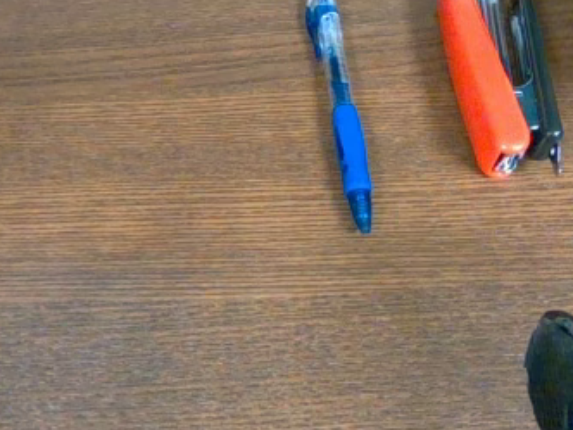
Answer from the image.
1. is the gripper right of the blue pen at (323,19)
Nope.
